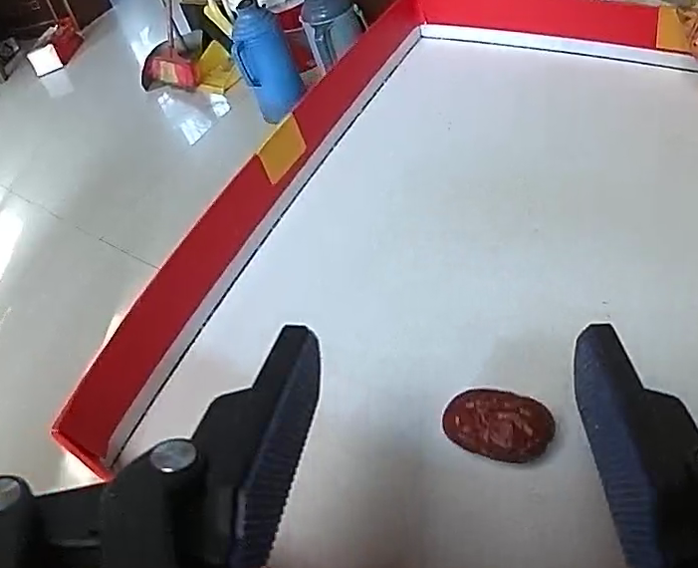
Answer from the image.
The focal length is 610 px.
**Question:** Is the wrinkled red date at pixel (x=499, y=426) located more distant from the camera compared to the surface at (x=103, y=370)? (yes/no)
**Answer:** no

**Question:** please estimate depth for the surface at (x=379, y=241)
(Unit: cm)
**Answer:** approximately 21.6 cm

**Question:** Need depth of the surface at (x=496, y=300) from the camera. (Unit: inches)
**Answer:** approximately 7.4 in

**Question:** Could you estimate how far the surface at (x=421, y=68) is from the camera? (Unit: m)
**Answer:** approximately 0.280 m

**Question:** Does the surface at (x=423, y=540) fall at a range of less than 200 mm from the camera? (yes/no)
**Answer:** yes

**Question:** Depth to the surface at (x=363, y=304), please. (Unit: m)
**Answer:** approximately 0.200 m

